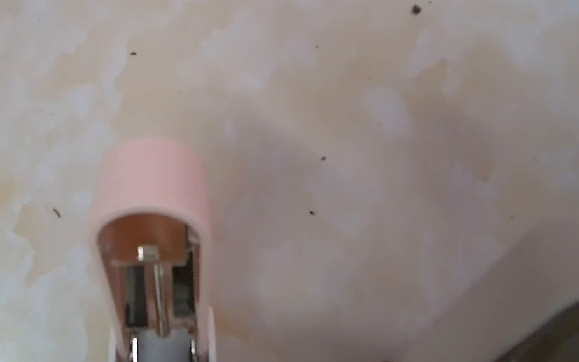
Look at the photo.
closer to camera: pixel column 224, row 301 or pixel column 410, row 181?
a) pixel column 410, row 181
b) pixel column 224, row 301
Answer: b
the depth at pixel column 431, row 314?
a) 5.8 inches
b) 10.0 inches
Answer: a
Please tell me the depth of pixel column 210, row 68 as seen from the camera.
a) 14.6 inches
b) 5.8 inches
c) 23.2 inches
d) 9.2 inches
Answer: b
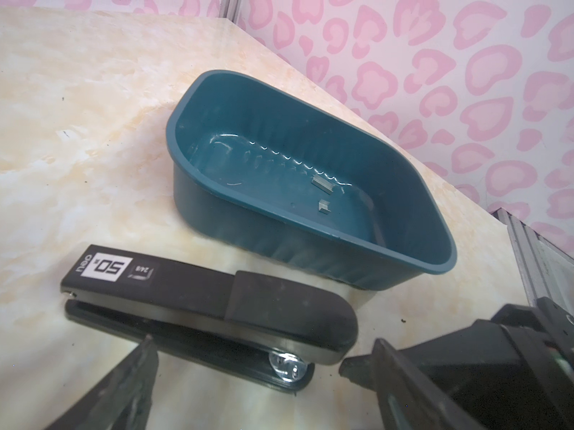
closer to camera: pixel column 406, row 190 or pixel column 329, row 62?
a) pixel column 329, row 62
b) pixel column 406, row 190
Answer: b
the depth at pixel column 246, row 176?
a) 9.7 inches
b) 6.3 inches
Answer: a
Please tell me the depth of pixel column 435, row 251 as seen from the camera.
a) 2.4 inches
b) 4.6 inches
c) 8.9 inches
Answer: c
